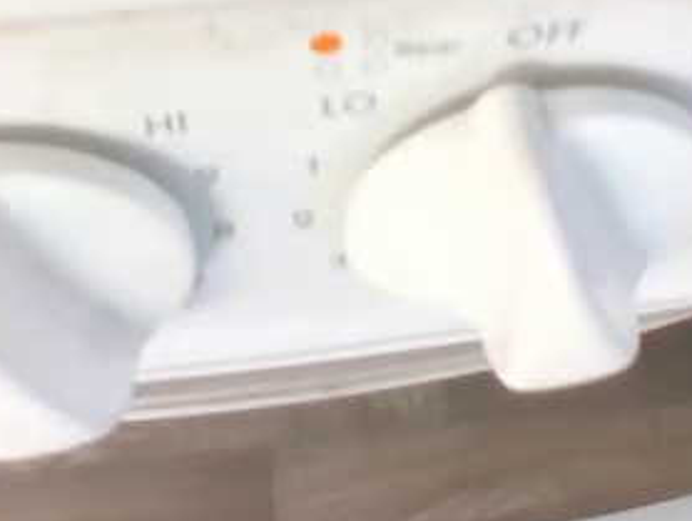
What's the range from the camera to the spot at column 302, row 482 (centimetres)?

~106.8 centimetres.

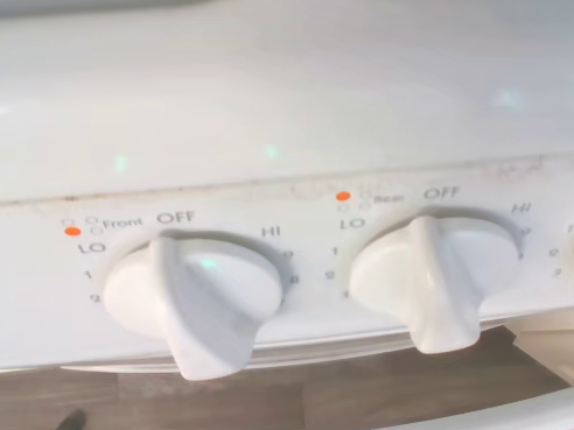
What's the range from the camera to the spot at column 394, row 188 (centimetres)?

~18.1 centimetres.

